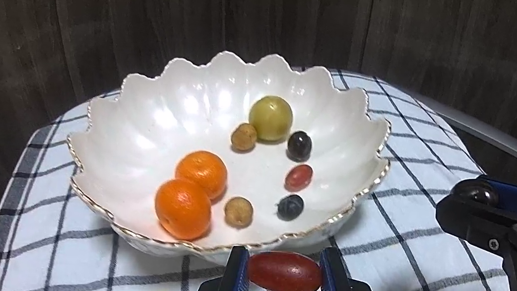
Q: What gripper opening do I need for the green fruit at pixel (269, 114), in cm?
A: I'd put it at 4.4 cm.
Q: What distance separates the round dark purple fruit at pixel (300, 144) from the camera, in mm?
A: Approximately 295 mm.
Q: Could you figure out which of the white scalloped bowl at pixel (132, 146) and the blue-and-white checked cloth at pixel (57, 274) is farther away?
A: My answer is the white scalloped bowl.
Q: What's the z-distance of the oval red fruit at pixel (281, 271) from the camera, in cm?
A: Approximately 11.1 cm.
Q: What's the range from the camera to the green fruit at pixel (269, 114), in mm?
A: Estimated at 302 mm.
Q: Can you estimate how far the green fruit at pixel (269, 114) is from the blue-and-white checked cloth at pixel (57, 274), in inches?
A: It comes to 9.7 in.
